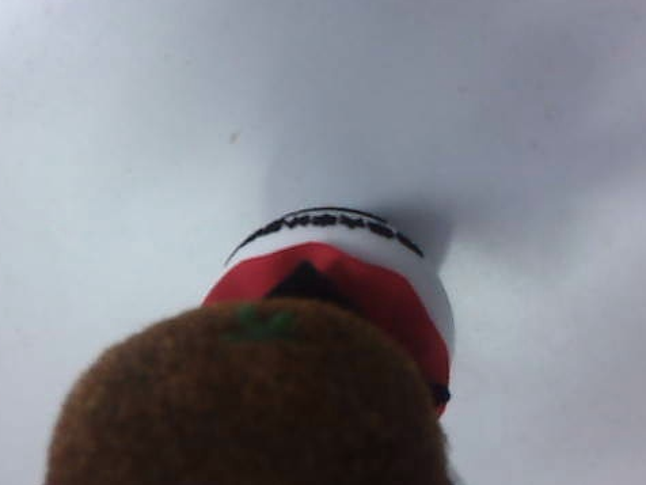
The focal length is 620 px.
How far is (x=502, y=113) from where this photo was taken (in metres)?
0.146

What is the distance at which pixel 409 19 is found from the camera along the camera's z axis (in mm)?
141

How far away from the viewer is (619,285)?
0.157 meters

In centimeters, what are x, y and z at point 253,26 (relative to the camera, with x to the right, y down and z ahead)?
(-1.7, -5.3, 14.8)

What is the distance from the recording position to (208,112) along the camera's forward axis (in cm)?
15.9

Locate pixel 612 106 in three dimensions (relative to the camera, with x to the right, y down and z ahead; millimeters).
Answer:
(66, -31, 141)

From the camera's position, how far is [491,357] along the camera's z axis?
172 millimetres

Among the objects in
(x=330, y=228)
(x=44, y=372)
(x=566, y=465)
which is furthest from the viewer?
(x=44, y=372)

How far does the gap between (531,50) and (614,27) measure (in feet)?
0.057

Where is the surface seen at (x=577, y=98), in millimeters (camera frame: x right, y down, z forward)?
(58, -33, 142)

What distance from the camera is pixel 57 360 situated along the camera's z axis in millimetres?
201

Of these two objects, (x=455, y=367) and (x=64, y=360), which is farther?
(x=64, y=360)

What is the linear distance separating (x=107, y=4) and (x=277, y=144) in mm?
55

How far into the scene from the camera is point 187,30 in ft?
0.498

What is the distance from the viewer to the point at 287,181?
16.2cm

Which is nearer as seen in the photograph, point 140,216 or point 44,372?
point 140,216

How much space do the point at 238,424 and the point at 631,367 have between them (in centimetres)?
13.0

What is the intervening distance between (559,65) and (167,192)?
0.105 meters

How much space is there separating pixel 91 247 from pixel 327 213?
8.8 cm

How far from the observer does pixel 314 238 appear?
0.397 feet

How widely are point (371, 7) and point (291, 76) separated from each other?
0.083 ft

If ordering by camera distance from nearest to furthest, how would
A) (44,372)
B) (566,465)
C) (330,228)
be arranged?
(330,228) → (566,465) → (44,372)

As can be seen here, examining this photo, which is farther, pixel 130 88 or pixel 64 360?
pixel 64 360
